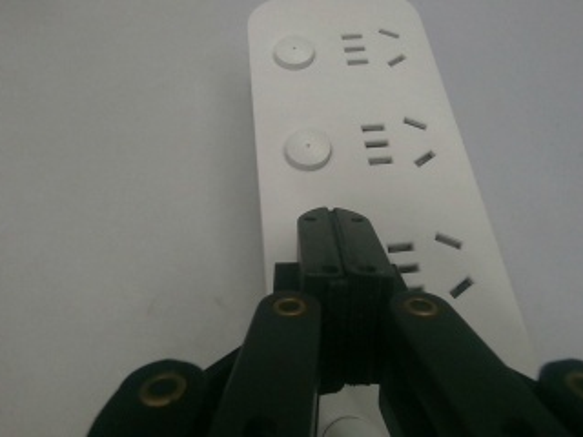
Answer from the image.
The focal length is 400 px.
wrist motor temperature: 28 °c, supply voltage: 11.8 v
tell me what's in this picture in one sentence a black robot gripper is hovering over a white power strip with round buttons and outlets, lying on a plain pale surface.
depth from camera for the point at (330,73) 0.140 m
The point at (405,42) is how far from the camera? 0.146 m
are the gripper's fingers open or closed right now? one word closed
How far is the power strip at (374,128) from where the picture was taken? 0.130 m
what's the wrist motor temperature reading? the wrist motor is at 28 °c.
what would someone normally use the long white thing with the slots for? it's used to plug in several electrical devices at once.
